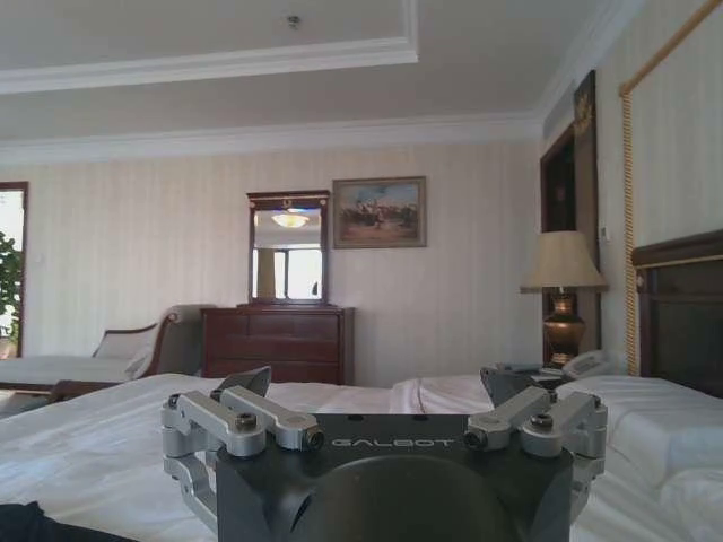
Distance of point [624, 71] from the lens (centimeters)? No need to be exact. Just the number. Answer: 205
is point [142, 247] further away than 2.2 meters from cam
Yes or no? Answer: Yes.
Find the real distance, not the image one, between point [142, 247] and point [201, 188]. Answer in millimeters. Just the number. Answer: 761
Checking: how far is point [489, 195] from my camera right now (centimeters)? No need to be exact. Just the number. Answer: 355
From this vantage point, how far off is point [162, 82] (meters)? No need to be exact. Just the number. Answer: 3.01
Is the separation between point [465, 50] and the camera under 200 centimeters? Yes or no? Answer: No.
